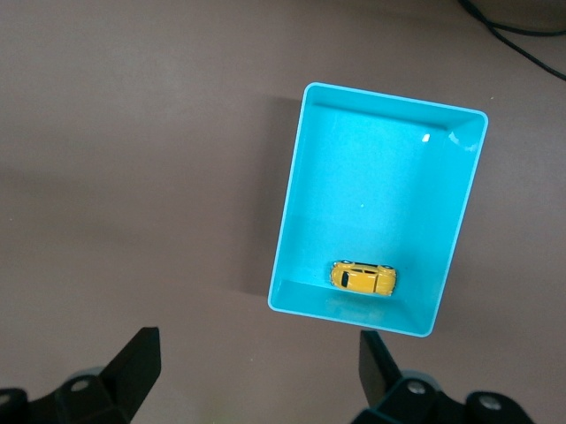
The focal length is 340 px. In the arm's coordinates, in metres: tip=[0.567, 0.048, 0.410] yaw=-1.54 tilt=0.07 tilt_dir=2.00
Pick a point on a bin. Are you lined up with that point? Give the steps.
Bin: at (286, 212)
Spot straight below the gripper: (290, 220)
Offset right in the picture: about -0.002 m
Offset up in the picture: about 0.019 m
Picture right, in the arm's axes = (cos(yaw), sin(yaw)) = (cos(-1.54), sin(-1.54)) = (0.031, -1.000)
Picture up, in the arm's axes = (-sin(yaw), cos(yaw)) = (1.000, 0.031)
Move = offset right * picture right + offset up * picture up = -0.002 * (0.031, -1.000) + 0.019 * (1.000, 0.031) = (0.019, 0.003) m
Goal = tip + move = (0.567, 0.048) + (0.019, 0.003) = (0.586, 0.051) m
Length of the move = sqrt(0.019^2 + 0.003^2) = 0.019 m
Lined up (within 0.02 m)? 0.019 < 0.02, so yes
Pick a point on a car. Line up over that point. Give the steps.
Car: at (364, 278)
Spot straight below the gripper: (290, 220)
Offset right in the picture: about 0.116 m
Offset up in the picture: about -0.099 m
Picture right, in the arm's axes = (cos(yaw), sin(yaw)) = (cos(-1.54), sin(-1.54)) = (0.031, -1.000)
Picture up, in the arm's axes = (-sin(yaw), cos(yaw)) = (1.000, 0.031)
Move = offset right * picture right + offset up * picture up = 0.116 * (0.031, -1.000) + (-0.099) * (1.000, 0.031) = (-0.095, -0.119) m
Goal = tip + move = (0.567, 0.048) + (-0.095, -0.119) = (0.472, -0.071) m
Length of the move = sqrt((-0.095)^2 + (-0.119)^2) = 0.152 m
Lined up to begin with (within 0.02 m)? 0.152 >= 0.02, so no
